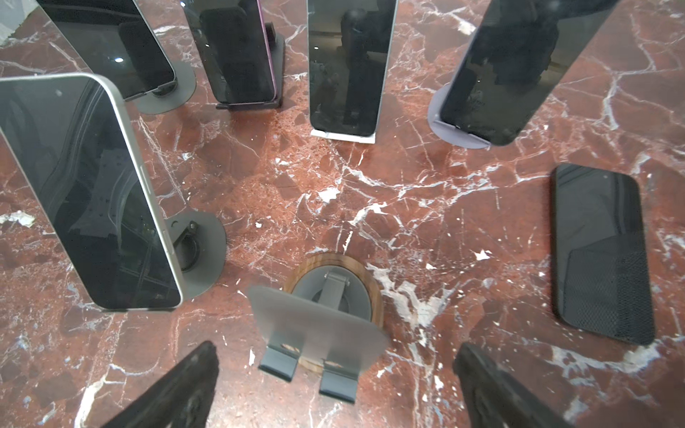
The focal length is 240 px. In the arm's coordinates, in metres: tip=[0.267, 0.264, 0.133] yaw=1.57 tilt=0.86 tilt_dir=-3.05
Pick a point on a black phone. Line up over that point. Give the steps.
Black phone: at (603, 296)
Going straight down, the gripper lands at: (345, 335)
Error right in the image: about 0.219 m
Error up in the image: about 0.028 m
Image right, in the arm's axes = (cos(yaw), sin(yaw)) = (cos(1.57), sin(1.57)) = (0.001, 1.000)
Image up, in the arm's axes = (-sin(yaw), cos(yaw)) = (-1.000, 0.001)
Move = error right * image right + error up * image up = 0.219 * (0.001, 1.000) + 0.028 * (-1.000, 0.001) = (-0.028, 0.219) m
Target = tip + move = (0.267, 0.264) + (-0.028, 0.219) = (0.239, 0.483) m
Distance to move = sqrt((-0.028)^2 + 0.219^2) = 0.221 m
Lined up already (within 0.02 m)? 0.221 >= 0.02, so no
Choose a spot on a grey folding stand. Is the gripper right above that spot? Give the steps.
Grey folding stand: at (303, 329)
Going straight down, the gripper lands at: (345, 335)
Error right in the image: about -0.016 m
Error up in the image: about 0.008 m
Image right, in the arm's axes = (cos(yaw), sin(yaw)) = (cos(1.57), sin(1.57)) = (0.001, 1.000)
Image up, in the arm's axes = (-sin(yaw), cos(yaw)) = (-1.000, 0.001)
Move = error right * image right + error up * image up = -0.016 * (0.001, 1.000) + 0.008 * (-1.000, 0.001) = (-0.008, -0.016) m
Target = tip + move = (0.267, 0.264) + (-0.008, -0.016) = (0.259, 0.248) m
Distance to move = sqrt((-0.008)^2 + (-0.016)^2) = 0.018 m
Lined up (within 0.02 m)? 0.018 < 0.02, so yes
